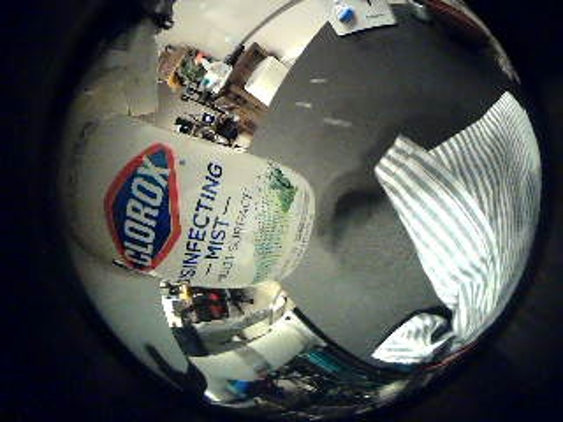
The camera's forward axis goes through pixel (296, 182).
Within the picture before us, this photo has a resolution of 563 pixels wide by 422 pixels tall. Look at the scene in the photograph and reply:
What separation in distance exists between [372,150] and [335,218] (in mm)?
101

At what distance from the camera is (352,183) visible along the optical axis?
161 mm

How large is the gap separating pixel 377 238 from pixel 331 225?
6.0 cm

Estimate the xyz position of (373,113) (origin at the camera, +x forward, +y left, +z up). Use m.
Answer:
(0.157, -0.106, 0.091)

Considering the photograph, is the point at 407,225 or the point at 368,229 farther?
the point at 368,229

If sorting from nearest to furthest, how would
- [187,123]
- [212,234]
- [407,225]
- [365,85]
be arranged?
[212,234] → [407,225] → [365,85] → [187,123]

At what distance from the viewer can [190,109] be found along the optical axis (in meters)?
3.28

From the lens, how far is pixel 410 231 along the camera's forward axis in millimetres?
93

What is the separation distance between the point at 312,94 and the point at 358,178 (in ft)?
0.65

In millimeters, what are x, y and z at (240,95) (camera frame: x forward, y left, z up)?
(837, 438, 620)

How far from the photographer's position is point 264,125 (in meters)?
0.33

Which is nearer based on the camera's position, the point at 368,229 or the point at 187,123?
the point at 368,229

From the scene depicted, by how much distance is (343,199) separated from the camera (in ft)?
0.54

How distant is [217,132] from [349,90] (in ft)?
9.65

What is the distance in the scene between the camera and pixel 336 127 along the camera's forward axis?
0.629 ft

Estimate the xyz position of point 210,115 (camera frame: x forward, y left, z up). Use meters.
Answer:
(3.373, 2.753, 1.974)

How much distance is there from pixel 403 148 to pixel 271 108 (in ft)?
1.08

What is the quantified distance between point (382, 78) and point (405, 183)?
17.8 cm

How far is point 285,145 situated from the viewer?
10.09 inches

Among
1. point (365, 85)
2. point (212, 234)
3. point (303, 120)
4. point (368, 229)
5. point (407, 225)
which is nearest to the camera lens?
point (212, 234)

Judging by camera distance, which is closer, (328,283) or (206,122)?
(328,283)

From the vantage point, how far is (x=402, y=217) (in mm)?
102

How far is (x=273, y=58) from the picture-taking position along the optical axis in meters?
0.63
